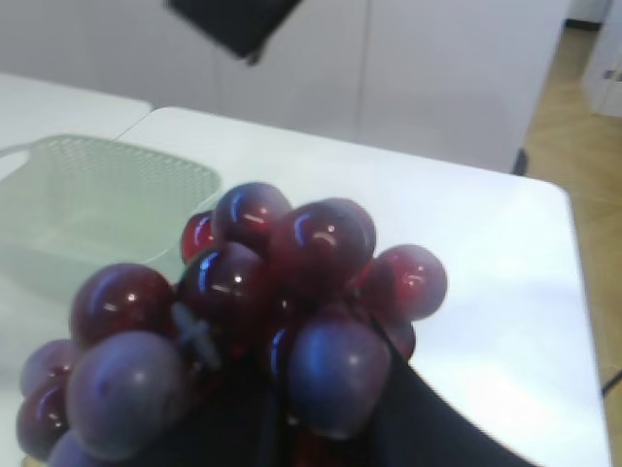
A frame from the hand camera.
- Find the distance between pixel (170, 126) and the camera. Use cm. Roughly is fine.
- Estimated at 70 cm.
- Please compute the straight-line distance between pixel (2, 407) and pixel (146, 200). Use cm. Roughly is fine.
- About 22 cm, straight-line.
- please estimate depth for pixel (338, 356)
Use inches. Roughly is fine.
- About 3 in.
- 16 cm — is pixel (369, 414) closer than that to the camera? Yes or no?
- Yes.
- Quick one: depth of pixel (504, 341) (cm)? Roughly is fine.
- I'd estimate 43 cm.
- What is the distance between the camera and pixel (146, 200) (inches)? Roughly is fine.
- Around 20 in.
